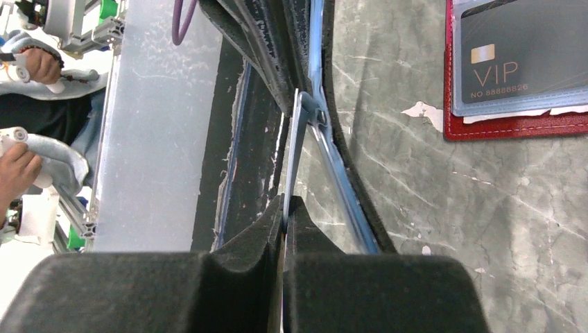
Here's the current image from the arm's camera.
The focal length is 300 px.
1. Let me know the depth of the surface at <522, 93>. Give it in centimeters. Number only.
14.6
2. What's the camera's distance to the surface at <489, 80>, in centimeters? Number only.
15.6
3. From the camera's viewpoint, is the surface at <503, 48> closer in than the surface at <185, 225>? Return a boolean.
true
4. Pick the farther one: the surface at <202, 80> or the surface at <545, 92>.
surface at <202, 80>
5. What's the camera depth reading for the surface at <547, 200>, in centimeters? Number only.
14.4
